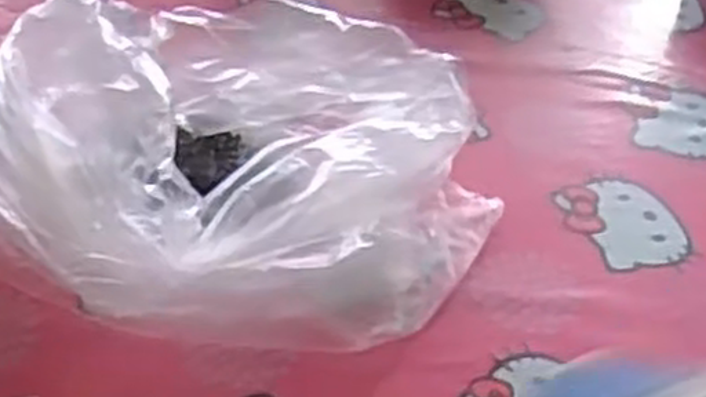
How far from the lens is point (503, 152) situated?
2.385 feet

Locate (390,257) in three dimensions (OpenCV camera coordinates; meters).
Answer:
(0.021, 0.032, 0.584)

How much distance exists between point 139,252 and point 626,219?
32.4cm

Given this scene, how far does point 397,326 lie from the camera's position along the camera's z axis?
585 millimetres

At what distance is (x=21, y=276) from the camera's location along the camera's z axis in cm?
60.7

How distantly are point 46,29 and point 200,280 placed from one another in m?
0.196

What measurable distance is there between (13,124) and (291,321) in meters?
0.191

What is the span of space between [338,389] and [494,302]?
0.370 feet

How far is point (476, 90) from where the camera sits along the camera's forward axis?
0.765 metres

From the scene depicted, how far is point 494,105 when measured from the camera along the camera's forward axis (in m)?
0.758

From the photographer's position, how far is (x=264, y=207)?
55.1cm

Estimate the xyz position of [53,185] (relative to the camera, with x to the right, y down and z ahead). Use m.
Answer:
(-0.166, -0.007, 0.573)

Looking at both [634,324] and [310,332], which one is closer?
[310,332]

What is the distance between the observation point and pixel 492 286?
25.04 inches

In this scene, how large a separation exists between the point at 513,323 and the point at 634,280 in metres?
0.092

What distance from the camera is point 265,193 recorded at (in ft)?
1.817

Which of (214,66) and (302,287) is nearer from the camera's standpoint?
(302,287)

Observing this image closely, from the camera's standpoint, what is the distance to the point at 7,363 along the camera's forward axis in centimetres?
56.3

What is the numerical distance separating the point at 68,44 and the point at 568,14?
0.430 meters

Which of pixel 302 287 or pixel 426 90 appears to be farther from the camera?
pixel 426 90

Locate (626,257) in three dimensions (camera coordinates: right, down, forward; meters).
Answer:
(0.171, 0.036, 0.671)
